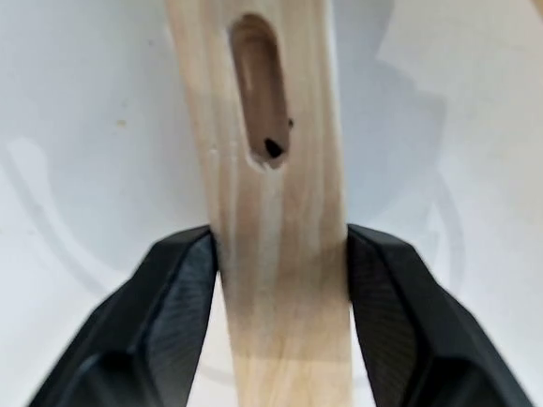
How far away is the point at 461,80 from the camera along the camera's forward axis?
9.2 centimetres

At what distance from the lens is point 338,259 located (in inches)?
3.25

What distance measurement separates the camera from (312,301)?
0.086 metres

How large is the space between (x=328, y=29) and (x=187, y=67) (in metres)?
0.036

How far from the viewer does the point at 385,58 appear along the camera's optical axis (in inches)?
3.49

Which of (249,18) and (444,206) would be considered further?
(444,206)

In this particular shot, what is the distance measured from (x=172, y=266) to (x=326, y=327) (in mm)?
53

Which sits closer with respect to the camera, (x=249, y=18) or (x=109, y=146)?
(x=249, y=18)

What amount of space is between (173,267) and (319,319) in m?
0.049

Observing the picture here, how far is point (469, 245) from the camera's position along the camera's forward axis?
0.102 metres

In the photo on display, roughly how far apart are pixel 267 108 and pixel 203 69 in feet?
0.065

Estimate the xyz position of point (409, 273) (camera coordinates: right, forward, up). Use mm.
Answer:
(31, 62, -16)

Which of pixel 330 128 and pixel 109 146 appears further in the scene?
pixel 109 146

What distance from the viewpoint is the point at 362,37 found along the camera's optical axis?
0.088 m

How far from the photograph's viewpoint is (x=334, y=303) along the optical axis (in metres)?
0.086

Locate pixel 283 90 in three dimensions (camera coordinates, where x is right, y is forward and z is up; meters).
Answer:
(0.003, 0.079, 0.030)

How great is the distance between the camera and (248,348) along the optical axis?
0.301 ft

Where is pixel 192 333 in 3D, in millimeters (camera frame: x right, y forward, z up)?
(-20, 72, -34)

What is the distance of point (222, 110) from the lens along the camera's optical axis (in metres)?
0.077

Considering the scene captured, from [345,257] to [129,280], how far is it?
2.25 inches
